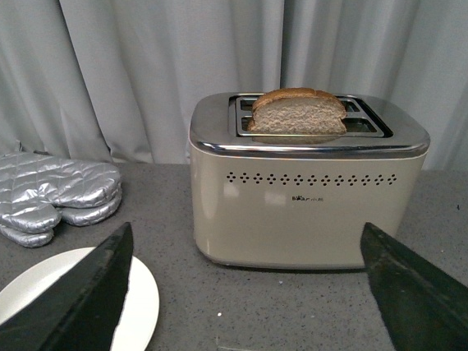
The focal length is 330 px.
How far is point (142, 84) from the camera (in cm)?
56.7
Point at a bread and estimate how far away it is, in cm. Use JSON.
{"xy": [287, 110], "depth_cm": 33.0}
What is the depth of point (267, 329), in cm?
34.6
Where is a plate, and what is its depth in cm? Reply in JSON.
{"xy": [137, 321], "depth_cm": 35.1}
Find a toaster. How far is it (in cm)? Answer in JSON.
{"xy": [282, 200], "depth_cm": 34.5}
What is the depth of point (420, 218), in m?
0.498
